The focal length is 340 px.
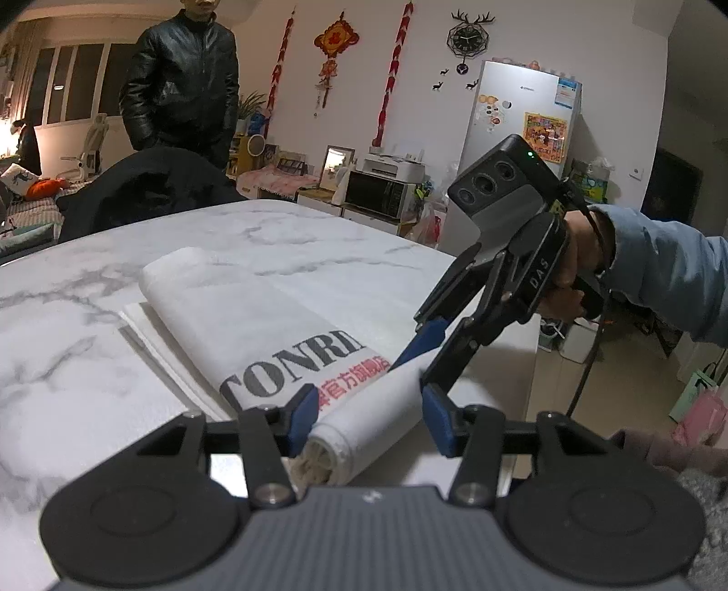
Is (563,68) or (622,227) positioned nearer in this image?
(622,227)

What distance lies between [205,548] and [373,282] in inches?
14.49

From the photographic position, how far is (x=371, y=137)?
2487mm

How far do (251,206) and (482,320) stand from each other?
57.3 centimetres

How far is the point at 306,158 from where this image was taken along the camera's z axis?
2.809 metres

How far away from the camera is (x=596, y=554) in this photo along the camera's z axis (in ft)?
0.110

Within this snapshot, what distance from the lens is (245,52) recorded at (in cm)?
268.2

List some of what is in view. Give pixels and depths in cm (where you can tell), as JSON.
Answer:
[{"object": "marble table", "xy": [68, 373]}, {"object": "dark coat", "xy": [150, 191], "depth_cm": 69.4}, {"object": "white shopping bag", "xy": [255, 314], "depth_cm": 22.5}, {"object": "black jacket", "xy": [182, 77], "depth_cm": 90.3}, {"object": "tube", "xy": [364, 409], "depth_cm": 15.7}]

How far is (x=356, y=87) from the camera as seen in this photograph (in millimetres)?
2385

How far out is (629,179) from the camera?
5.369 ft

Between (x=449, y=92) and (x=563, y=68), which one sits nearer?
(x=563, y=68)

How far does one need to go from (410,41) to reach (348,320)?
9.192ft

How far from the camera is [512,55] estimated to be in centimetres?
171.9

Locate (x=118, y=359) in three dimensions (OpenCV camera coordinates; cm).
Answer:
(-18.2, 3.3, 18.9)

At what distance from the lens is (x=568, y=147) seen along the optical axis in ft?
4.640

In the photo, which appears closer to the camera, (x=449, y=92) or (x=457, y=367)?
(x=457, y=367)

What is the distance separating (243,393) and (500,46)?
2.678 metres

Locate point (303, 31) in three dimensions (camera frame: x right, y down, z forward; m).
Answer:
(-0.696, -2.734, 2.368)
